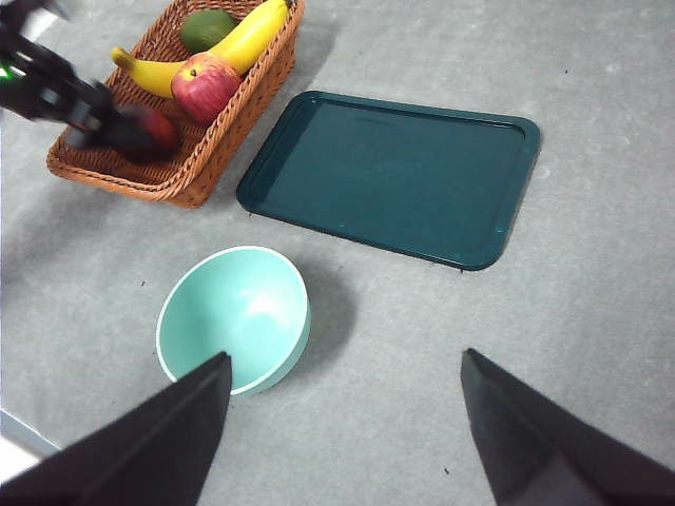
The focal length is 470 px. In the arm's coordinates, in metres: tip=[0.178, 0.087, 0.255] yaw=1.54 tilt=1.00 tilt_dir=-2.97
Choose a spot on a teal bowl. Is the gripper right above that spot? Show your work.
Teal bowl: at (239, 305)
Going straight down, the gripper lands at: (449, 494)
Error right in the picture ≈ -0.160 m
Error up in the picture ≈ 0.148 m
Picture right, in the arm's axes = (cos(yaw), sin(yaw)) = (cos(1.54), sin(1.54)) = (0.031, 1.000)
Picture up, in the arm's axes = (-sin(yaw), cos(yaw)) = (-1.000, 0.031)
Move = error right · picture right + error up · picture up = -0.160 · (0.031, 1.000) + 0.148 · (-1.000, 0.031) = (-0.153, -0.155) m
Goal = tip + move = (0.178, 0.087) + (-0.153, -0.155) = (0.025, -0.068) m
Length of the move = √((-0.153)² + (-0.155)²) = 0.218 m
Lined up (within 0.02 m)? 0.218 ≥ 0.02, so no
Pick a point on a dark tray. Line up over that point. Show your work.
Dark tray: at (411, 179)
Going straight down, the gripper lands at: (449, 494)
Error right in the picture ≈ -0.002 m
Error up in the picture ≈ 0.260 m
Picture right, in the arm's axes = (cos(yaw), sin(yaw)) = (cos(1.54), sin(1.54)) = (0.031, 1.000)
Picture up, in the arm's axes = (-sin(yaw), cos(yaw)) = (-1.000, 0.031)
Move = error right · picture right + error up · picture up = -0.002 · (0.031, 1.000) + 0.260 · (-1.000, 0.031) = (-0.260, 0.006) m
Goal = tip + move = (0.178, 0.087) + (-0.260, 0.006) = (-0.082, 0.093) m
Length of the move = √((-0.260)² + 0.006²) = 0.260 m
Lined up before the move (within 0.02 m)? 0.260 ≥ 0.02, so no
